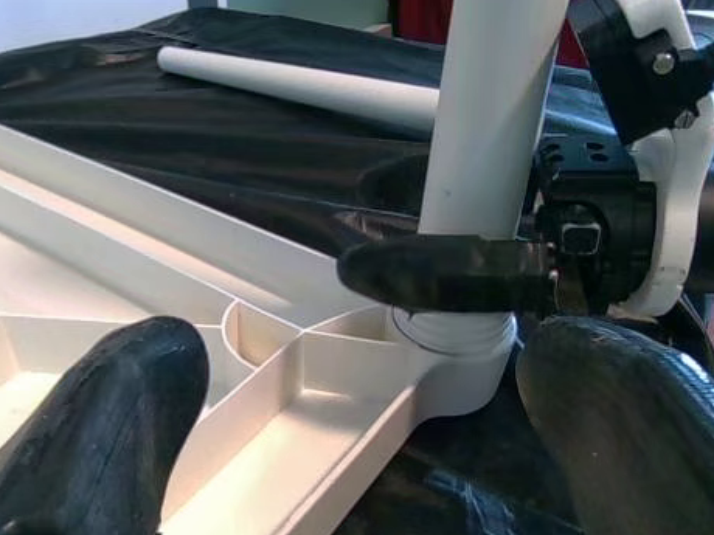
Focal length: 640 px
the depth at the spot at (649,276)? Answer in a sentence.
From the viewpoint of this photo, the spot at (649,276) is 21.5 cm away.
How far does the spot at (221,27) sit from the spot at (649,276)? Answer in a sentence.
A straight line from the spot at (649,276) to the spot at (221,27) would be 67.3 cm long.
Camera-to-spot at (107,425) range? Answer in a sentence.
The spot at (107,425) sits 6.5 cm from the camera.
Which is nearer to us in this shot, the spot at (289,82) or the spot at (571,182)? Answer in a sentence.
Of the spot at (289,82) and the spot at (571,182), the lower depth value goes to the spot at (571,182).
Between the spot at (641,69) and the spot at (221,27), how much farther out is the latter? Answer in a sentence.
The depth gap between the spot at (641,69) and the farther spot at (221,27) is 56.8 cm.
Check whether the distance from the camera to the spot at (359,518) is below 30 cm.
Yes
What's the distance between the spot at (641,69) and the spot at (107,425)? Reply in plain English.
Straight-line distance, the spot at (641,69) to the spot at (107,425): 18.5 cm.
